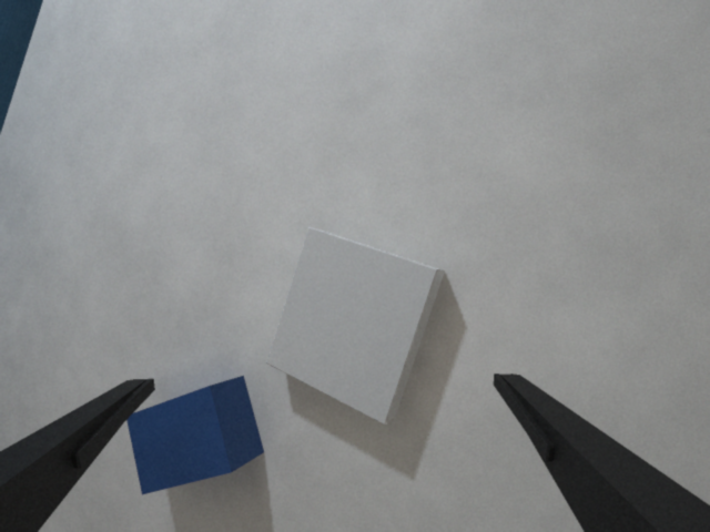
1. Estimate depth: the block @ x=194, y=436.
about 25.5 cm
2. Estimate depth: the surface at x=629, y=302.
about 19.5 cm
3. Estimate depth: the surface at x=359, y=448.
about 24.5 cm
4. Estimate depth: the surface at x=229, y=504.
about 28.2 cm
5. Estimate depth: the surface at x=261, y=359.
about 27.8 cm
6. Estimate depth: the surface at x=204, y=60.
about 31.6 cm
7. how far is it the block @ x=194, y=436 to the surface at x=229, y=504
about 6.7 cm
